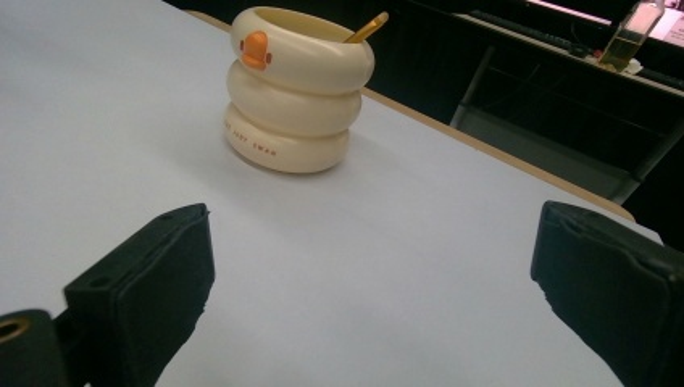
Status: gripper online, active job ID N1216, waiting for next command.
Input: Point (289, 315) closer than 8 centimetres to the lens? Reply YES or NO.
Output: NO
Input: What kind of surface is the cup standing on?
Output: A flat, white tabletop.
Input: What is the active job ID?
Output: The active job ID is N1216.
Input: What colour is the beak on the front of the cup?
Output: The beak is orange.
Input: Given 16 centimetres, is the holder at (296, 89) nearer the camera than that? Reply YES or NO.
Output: NO
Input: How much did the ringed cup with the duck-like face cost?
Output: Can't tell from the photo.
